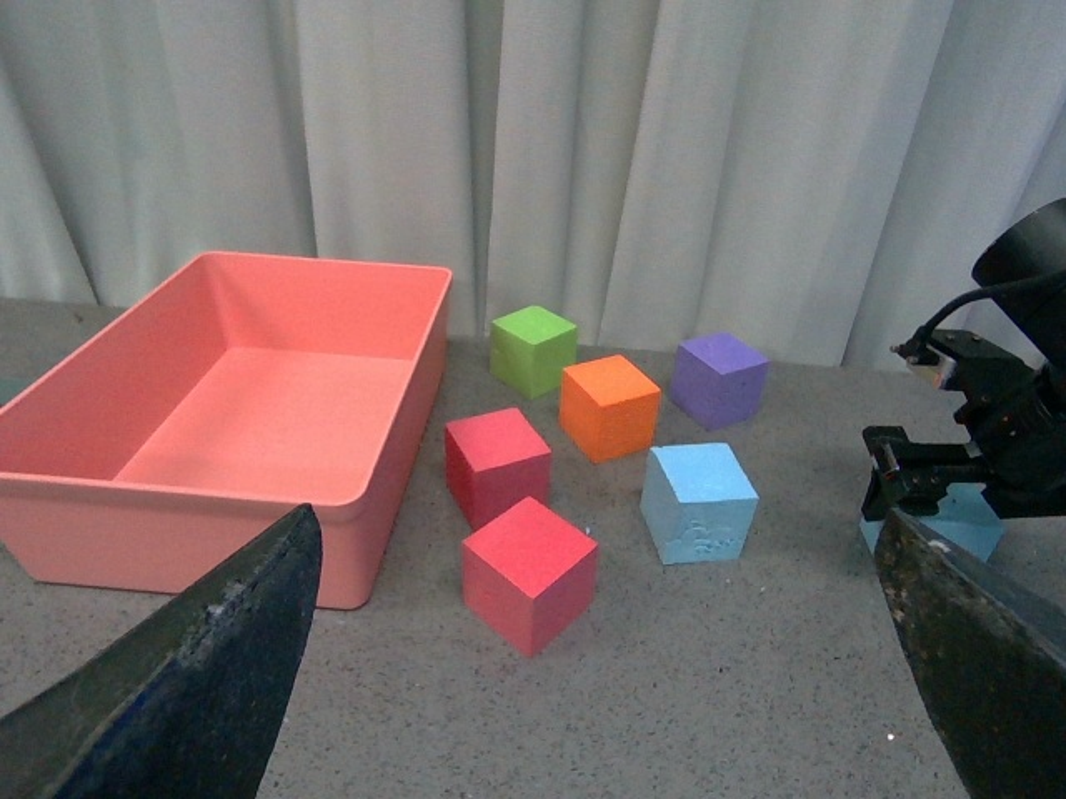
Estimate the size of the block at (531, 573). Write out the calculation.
Physical size ≈ 8.2 cm
Endpoints: (484, 526), (576, 618)
Size in pixels = √((576 - 484)² + (618 - 526)²) = 130 px
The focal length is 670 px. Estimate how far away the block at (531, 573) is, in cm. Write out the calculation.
Distance from the camera = focal length × physical size / size in pixels = 670 × 8.2 / 130 = 42.3 cm
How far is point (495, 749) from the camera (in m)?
0.351
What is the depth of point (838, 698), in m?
0.386
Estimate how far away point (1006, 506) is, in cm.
39.8
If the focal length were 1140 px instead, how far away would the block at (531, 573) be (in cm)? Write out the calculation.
Distance from the camera = focal length × physical size / size in pixels = 1140 × 8.2 / 130 = 71.9 cm
